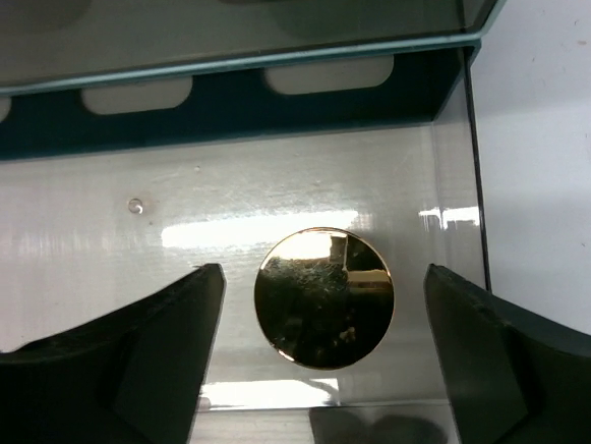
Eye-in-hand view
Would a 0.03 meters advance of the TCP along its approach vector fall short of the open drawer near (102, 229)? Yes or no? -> yes
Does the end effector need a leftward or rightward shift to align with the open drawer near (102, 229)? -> left
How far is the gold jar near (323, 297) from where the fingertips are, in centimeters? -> about 1 centimeter
